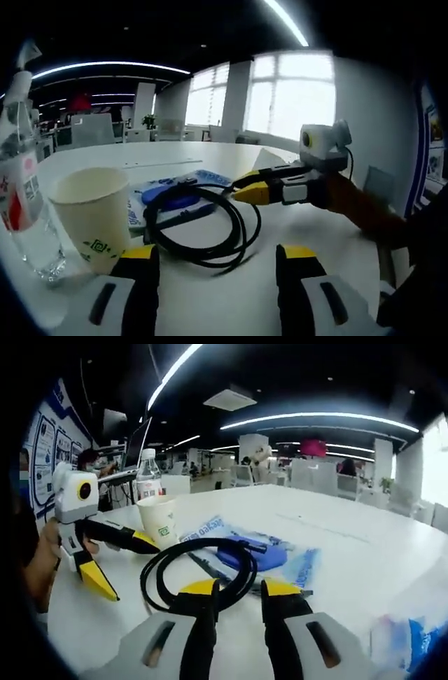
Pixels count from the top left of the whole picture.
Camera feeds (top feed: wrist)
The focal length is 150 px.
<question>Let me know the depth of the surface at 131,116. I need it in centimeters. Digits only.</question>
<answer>467</answer>
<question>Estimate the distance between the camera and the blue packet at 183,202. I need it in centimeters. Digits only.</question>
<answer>21</answer>
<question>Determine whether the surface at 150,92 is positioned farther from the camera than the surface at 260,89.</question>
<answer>yes</answer>
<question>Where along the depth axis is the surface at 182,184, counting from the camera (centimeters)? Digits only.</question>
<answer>23</answer>
